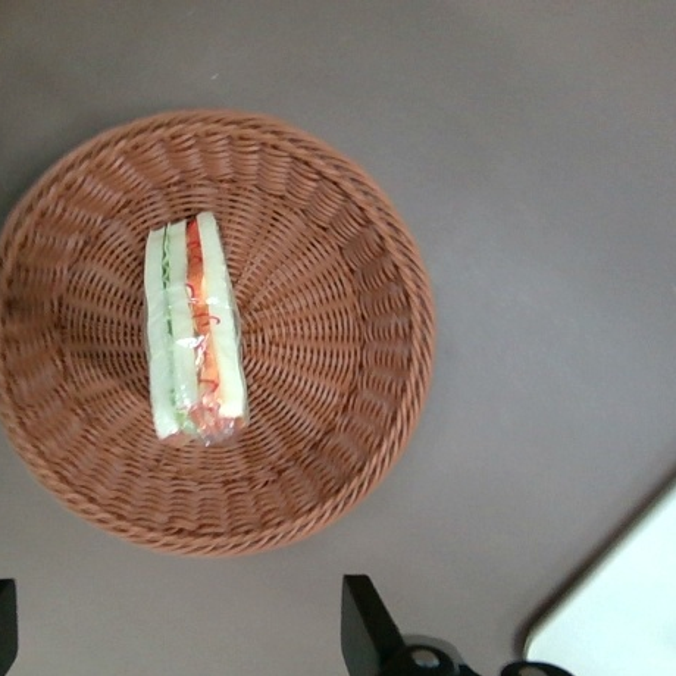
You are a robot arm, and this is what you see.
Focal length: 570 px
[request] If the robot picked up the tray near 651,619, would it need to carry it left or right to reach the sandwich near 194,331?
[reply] left
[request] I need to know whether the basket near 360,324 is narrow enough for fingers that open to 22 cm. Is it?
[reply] no
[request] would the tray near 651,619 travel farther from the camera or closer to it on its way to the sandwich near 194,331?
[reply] closer
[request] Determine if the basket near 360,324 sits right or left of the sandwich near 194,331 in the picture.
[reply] right
